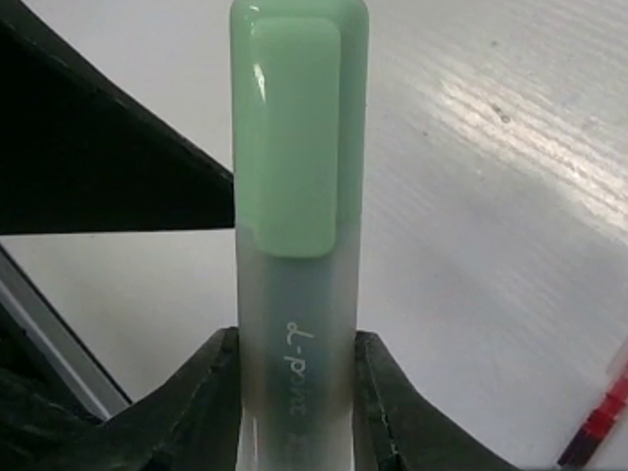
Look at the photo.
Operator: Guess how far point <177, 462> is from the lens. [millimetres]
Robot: 81 millimeters.
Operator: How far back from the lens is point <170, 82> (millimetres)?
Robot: 402 millimeters.
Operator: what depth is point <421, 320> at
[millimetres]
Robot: 310 millimeters.
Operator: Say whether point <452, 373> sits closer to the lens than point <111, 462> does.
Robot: No.
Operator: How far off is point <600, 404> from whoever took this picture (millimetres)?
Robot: 268 millimeters.
